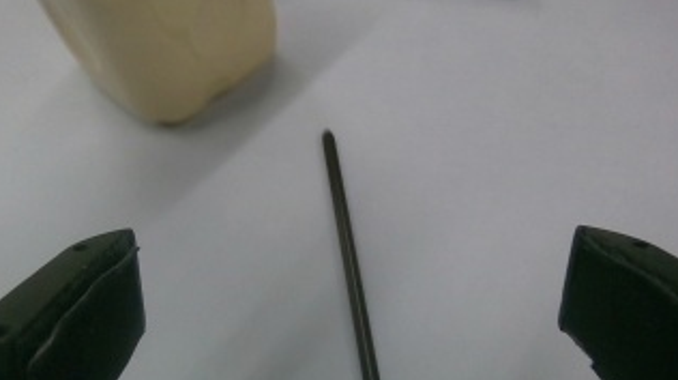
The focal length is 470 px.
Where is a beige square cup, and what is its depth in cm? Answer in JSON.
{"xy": [164, 22], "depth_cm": 16.3}
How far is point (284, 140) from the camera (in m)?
0.21
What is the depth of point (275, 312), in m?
0.18
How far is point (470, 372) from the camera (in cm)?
16.6
